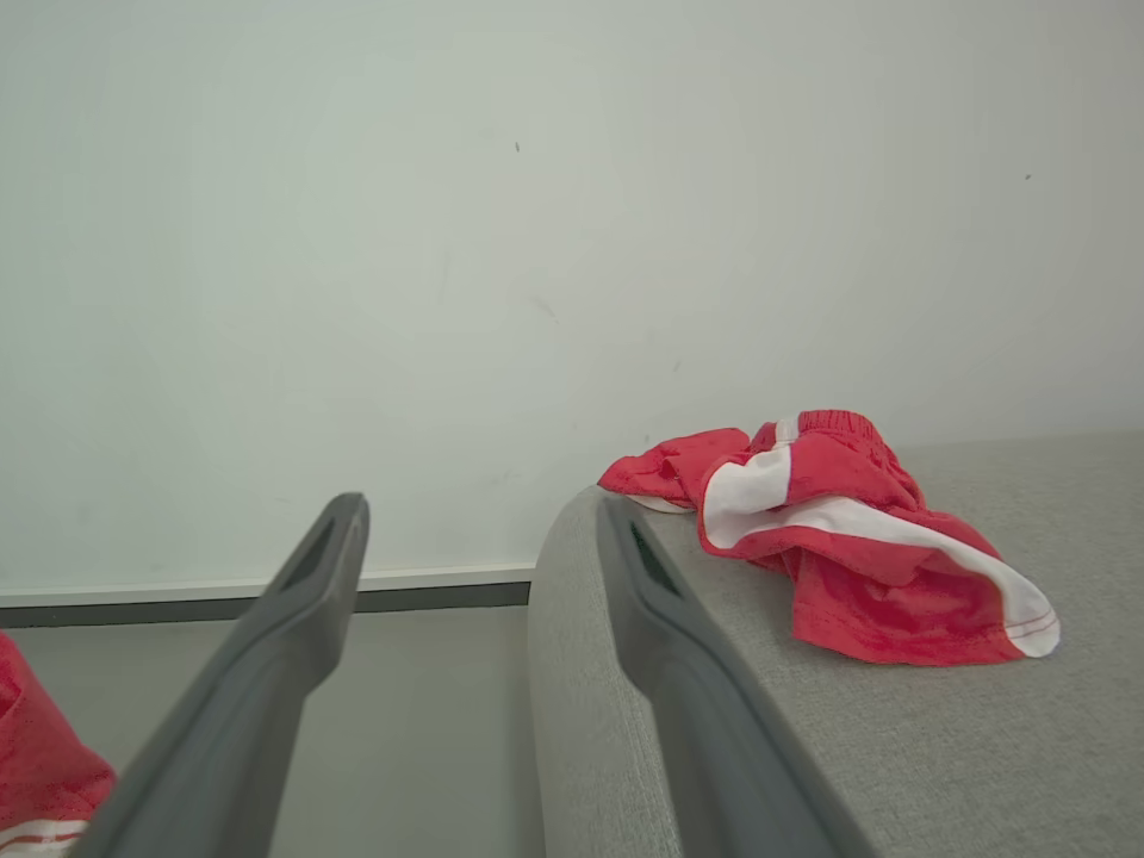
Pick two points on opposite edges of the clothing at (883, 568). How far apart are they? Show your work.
Actual size ≈ 22.2 cm
Edge pixels: (708, 432), (1003, 661)
Apparent size = √((1003 − 708)² + (661 − 432)²) = 373 px
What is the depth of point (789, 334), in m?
0.683
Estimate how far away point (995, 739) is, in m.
0.228
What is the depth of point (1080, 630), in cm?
26.3
